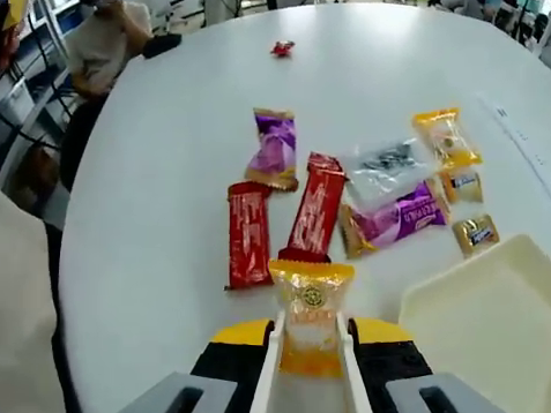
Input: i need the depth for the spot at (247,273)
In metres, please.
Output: about 0.155 m
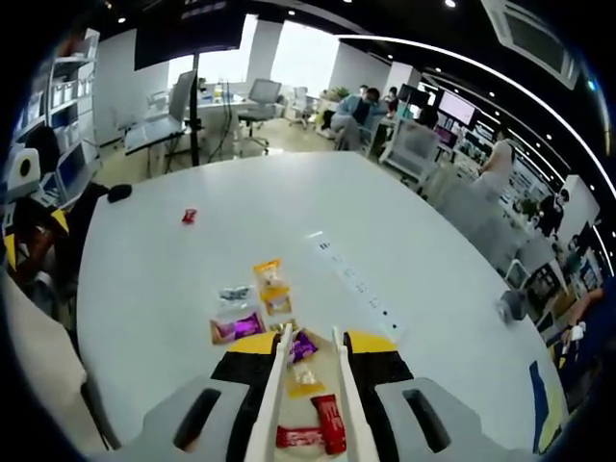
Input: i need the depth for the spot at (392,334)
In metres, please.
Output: about 0.332 m
